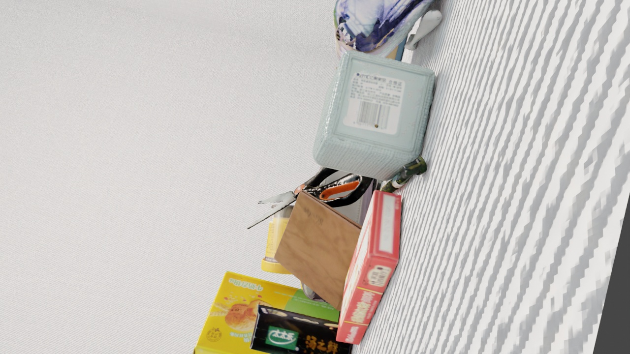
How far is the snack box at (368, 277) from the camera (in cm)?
42.4
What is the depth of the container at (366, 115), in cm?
40.6
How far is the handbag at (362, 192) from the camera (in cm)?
66.6
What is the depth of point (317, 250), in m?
0.52
